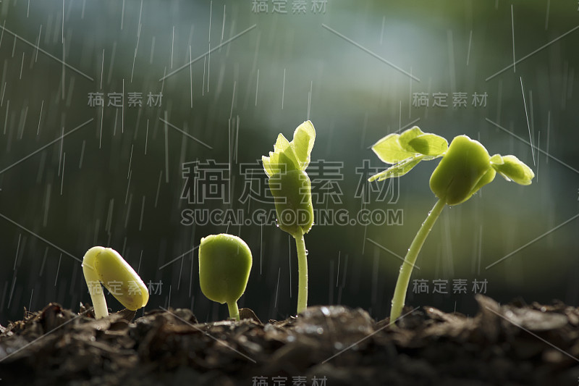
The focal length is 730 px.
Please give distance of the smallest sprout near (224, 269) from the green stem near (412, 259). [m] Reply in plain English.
The direct distance between the smallest sprout near (224, 269) and the green stem near (412, 259) works out to 0.048 meters.
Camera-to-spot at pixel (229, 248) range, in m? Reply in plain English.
The camera sees the spot at pixel (229, 248) at a depth of 0.188 meters.
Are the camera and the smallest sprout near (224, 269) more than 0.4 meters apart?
No
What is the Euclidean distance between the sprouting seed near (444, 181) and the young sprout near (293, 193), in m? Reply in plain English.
A string stretched from the sprouting seed near (444, 181) to the young sprout near (293, 193) would measure 0.037 meters.
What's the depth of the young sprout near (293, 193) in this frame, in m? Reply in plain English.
From the viewpoint of this photo, the young sprout near (293, 193) is 0.181 meters away.
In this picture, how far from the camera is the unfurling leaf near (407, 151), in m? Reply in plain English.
The depth at the unfurling leaf near (407, 151) is 0.178 meters.
